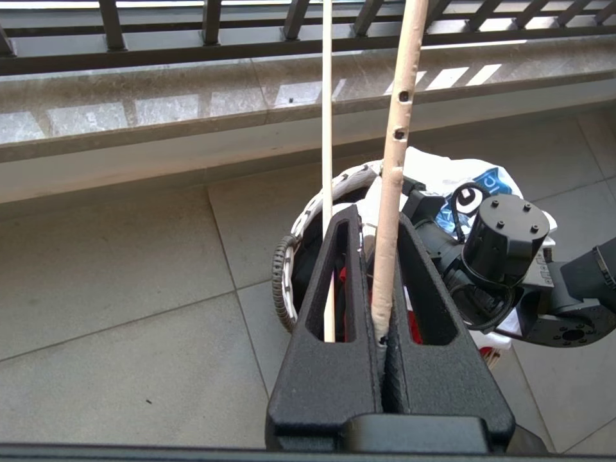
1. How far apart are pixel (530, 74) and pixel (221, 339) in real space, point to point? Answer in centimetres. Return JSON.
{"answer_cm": 90}
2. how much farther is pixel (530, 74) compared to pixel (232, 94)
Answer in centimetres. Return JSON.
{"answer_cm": 23}
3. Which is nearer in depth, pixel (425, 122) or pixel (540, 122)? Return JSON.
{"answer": "pixel (425, 122)"}
